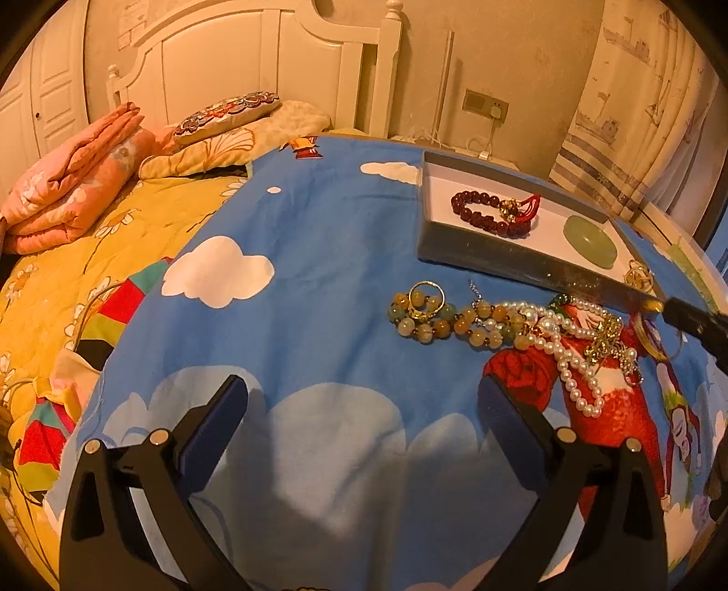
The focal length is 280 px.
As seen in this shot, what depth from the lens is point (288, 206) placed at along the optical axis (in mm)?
224

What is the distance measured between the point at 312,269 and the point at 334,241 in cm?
3.4

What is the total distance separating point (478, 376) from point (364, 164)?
269mm

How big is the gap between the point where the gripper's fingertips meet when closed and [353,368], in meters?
0.008

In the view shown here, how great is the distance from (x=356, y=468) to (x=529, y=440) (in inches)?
2.78

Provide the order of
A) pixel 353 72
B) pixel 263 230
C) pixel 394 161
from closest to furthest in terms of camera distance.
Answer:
pixel 263 230
pixel 394 161
pixel 353 72

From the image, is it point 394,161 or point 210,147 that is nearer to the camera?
point 394,161

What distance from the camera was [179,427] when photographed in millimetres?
68

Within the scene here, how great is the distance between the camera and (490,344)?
147 millimetres

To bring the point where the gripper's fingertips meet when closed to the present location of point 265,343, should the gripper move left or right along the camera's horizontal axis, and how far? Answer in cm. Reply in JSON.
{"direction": "left", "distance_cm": 5.1}

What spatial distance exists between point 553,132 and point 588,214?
34.18 inches

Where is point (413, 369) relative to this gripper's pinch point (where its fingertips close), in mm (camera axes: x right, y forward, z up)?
(26, 9, -1)

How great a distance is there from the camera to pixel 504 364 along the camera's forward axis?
14.4 cm

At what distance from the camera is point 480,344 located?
0.15 m

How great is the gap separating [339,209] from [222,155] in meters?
0.62

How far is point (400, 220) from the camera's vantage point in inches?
9.03

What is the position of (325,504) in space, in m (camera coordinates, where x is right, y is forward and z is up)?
(-0.015, 0.091, -0.083)

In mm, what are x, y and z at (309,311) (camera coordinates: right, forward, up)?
(-30, 157, -7)

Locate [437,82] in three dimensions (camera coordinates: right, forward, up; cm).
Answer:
(26.9, 76.9, 78.7)

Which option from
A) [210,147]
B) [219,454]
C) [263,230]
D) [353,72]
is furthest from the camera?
[353,72]

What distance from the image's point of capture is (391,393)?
0.423 ft

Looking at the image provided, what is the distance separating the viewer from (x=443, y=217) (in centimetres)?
23.7

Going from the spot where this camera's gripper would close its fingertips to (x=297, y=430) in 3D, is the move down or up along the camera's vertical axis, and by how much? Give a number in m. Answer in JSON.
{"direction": "down", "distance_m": 0.023}

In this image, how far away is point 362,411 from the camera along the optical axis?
0.399 ft

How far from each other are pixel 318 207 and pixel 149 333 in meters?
0.17

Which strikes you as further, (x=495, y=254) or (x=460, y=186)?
(x=460, y=186)

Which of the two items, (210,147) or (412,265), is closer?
(412,265)
